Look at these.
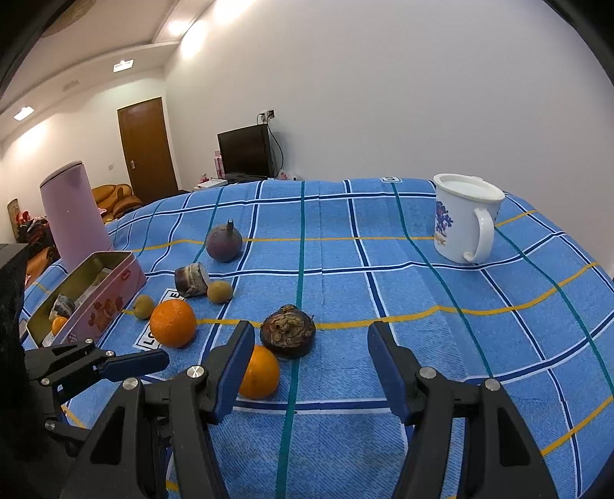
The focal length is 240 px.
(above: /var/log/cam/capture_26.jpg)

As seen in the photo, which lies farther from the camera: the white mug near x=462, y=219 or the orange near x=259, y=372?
The white mug.
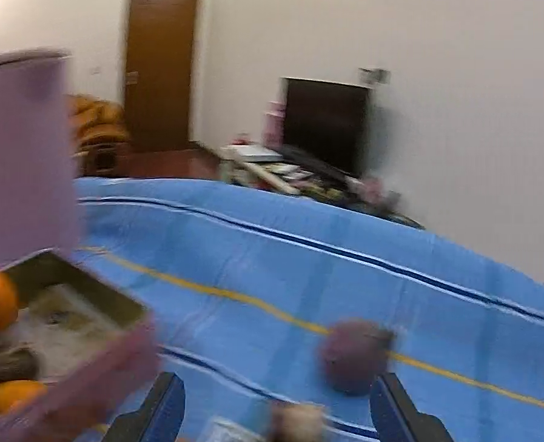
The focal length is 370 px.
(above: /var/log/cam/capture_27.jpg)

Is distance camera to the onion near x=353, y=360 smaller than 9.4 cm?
No.
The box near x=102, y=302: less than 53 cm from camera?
Yes.
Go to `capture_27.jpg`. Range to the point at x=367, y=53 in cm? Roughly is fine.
175 cm.
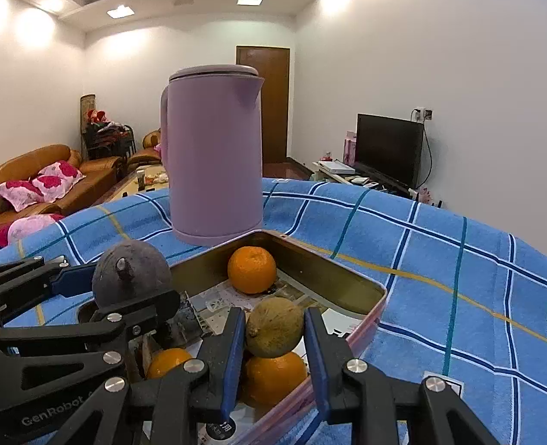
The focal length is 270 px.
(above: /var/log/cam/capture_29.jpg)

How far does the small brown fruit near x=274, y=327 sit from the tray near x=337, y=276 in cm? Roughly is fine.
13 cm.
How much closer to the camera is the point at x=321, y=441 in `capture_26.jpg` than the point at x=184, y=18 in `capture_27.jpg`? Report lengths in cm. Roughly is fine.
375 cm.
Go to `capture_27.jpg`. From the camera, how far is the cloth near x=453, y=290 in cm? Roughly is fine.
29 cm.
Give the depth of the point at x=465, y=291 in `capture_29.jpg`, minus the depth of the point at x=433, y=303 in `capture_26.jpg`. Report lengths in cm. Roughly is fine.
4 cm.
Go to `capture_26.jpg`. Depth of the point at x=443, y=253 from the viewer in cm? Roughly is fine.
27 cm.
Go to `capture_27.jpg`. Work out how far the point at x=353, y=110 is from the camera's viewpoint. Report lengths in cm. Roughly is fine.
170 cm.
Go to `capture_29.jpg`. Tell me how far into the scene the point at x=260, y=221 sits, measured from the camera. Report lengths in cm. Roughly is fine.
38 cm.
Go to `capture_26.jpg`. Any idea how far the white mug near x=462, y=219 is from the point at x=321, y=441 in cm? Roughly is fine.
26 cm.
